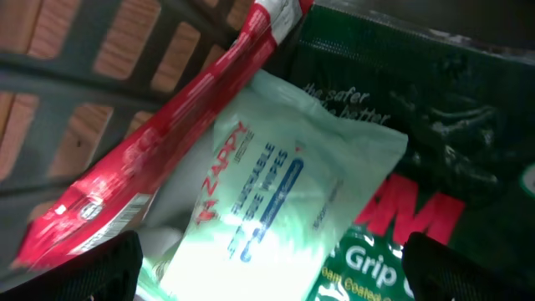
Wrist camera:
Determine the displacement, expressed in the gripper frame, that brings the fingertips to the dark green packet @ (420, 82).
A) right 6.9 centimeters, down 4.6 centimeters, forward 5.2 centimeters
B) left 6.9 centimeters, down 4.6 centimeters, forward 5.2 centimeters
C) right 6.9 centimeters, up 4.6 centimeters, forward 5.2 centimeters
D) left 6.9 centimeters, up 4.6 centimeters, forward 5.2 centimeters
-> C
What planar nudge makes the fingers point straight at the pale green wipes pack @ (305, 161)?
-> Right 1.6 centimeters, up 1.8 centimeters.
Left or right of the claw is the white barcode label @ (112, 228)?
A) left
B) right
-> A
